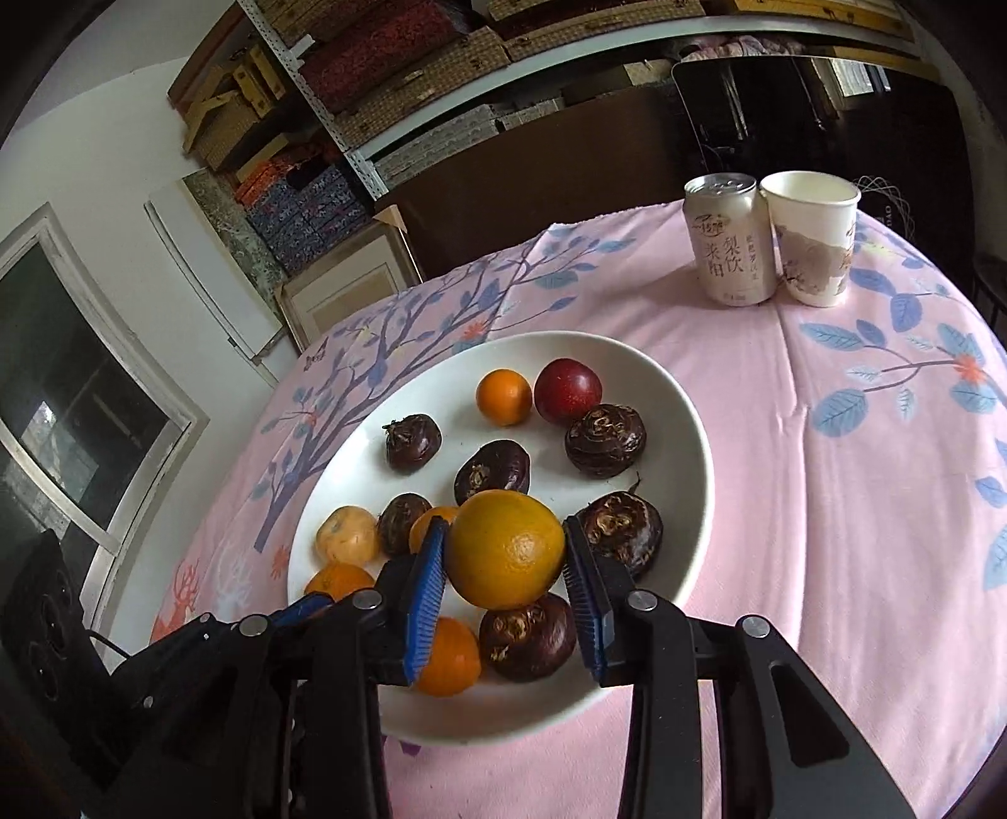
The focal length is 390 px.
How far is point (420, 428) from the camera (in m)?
0.259
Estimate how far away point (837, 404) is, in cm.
15.2
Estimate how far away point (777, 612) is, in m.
0.116
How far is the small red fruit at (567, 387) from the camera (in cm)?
21.8
